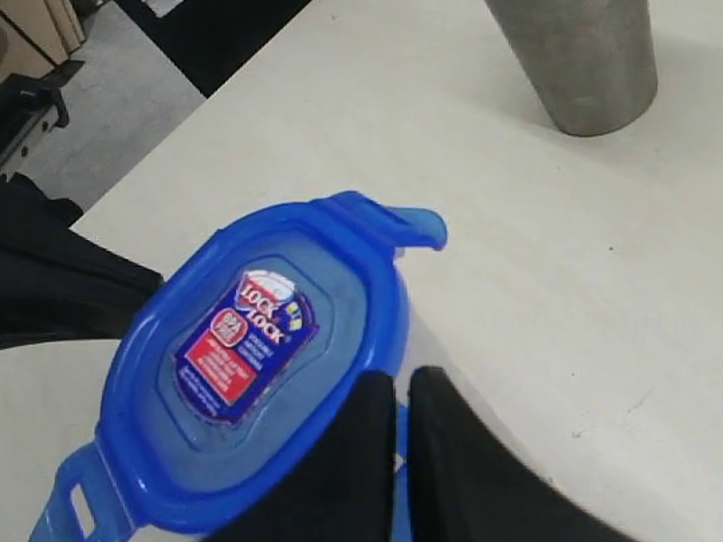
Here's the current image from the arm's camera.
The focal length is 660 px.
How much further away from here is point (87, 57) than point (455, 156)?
Approximately 258 cm
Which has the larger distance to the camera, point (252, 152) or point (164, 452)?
Point (252, 152)
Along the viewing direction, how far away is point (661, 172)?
Approximately 34 cm
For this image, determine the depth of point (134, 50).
Approximately 278 cm
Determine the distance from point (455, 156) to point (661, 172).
Approximately 13 cm
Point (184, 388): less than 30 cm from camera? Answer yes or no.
Yes
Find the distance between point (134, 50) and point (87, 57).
Approximately 37 cm
